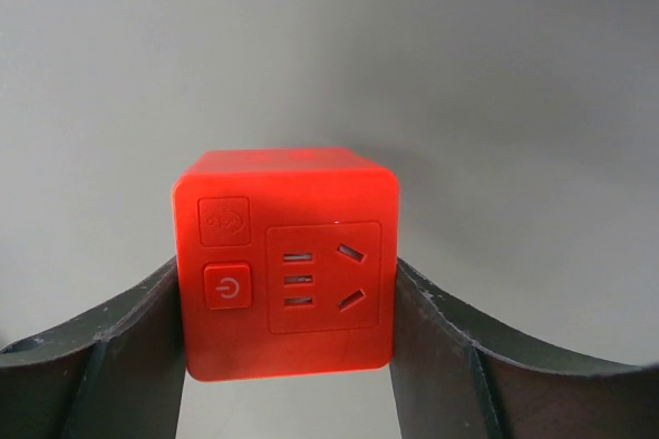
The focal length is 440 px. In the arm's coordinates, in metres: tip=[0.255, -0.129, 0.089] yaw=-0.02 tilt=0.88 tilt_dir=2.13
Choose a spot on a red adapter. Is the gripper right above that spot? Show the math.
Red adapter: pixel (286, 232)
Going straight down, the gripper lands at: (291, 264)
Offset right in the picture: about 0.017 m
Offset up in the picture: about 0.019 m
Picture right, in the arm's axes = (cos(yaw), sin(yaw)) = (cos(-0.02), sin(-0.02)) = (1.000, -0.020)
Picture up, in the arm's axes = (-sin(yaw), cos(yaw)) = (0.020, 1.000)
Move = offset right * picture right + offset up * picture up = 0.017 * (1.000, -0.020) + 0.019 * (0.020, 1.000) = (0.017, 0.019) m
Target = tip + move = (0.255, -0.129) + (0.017, 0.019) = (0.272, -0.110) m
Length of the move = sqrt(0.017^2 + 0.019^2) = 0.025 m
Lined up (within 0.02 m)? 0.025 >= 0.02, so no
